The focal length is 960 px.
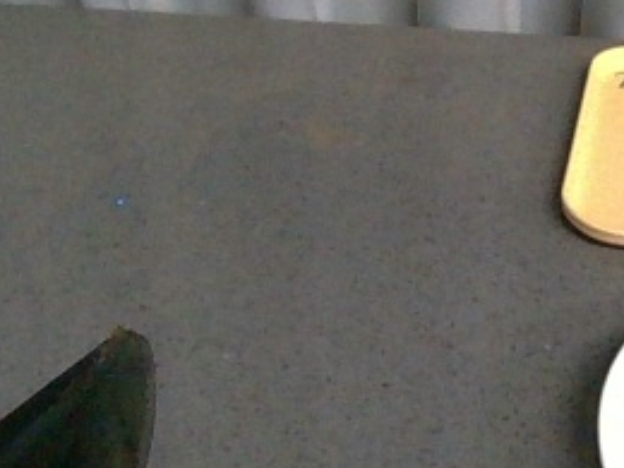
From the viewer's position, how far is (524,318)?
459 millimetres

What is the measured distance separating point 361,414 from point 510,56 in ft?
1.209

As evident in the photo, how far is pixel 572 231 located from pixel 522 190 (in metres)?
0.048

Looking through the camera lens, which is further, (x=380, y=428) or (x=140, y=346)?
(x=380, y=428)

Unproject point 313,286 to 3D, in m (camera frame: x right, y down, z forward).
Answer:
(0.002, 0.026, 0.493)

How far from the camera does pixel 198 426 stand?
422 mm

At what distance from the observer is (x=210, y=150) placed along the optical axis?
24.02 inches

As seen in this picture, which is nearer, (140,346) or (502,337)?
(140,346)

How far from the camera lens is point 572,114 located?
2.022 feet

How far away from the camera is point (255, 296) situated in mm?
489

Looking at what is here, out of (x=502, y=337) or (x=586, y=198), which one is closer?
(x=502, y=337)

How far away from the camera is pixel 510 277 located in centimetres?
48.5

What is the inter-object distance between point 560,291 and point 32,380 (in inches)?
9.89

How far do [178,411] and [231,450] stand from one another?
0.112ft

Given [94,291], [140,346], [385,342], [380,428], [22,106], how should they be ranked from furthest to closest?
[22,106] > [94,291] > [385,342] > [380,428] > [140,346]

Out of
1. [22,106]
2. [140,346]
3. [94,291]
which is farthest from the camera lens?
[22,106]

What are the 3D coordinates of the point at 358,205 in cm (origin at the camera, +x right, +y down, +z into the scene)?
(2.7, -1.7, 54.8)

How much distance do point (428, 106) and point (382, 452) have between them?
29.8 cm

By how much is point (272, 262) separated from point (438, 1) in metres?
0.300

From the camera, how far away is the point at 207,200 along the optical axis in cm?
56.4

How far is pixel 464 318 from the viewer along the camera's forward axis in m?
0.463

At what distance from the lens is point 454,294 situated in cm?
47.8

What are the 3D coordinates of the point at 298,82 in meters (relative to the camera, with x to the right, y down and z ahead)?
(-0.009, -0.107, 0.679)
